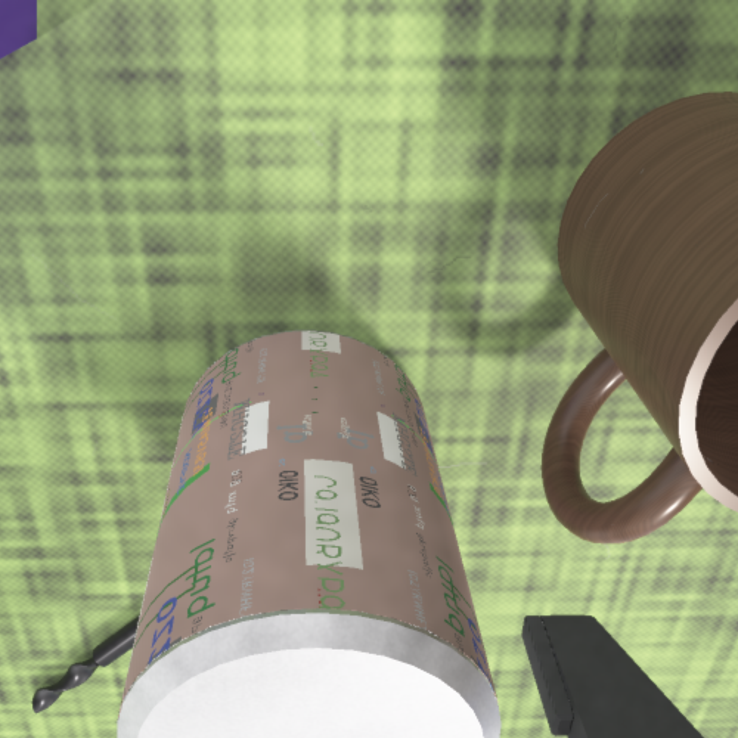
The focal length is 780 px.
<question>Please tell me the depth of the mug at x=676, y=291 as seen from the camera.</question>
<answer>approx. 0.15 meters</answer>
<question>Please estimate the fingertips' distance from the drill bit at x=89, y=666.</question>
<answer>approx. 0.20 meters</answer>
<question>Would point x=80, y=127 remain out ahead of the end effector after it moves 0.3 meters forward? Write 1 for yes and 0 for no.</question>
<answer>0</answer>
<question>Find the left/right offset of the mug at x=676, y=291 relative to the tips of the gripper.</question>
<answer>right 0.08 meters</answer>
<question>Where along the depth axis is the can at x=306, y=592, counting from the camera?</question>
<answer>approx. 0.13 meters</answer>
